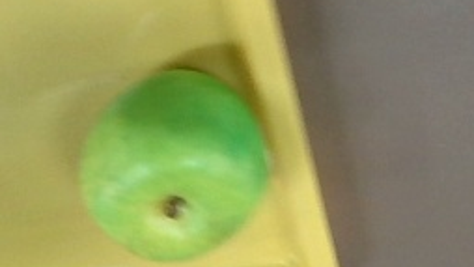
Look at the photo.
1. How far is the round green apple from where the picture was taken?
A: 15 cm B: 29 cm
B
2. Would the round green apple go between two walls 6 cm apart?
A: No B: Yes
A
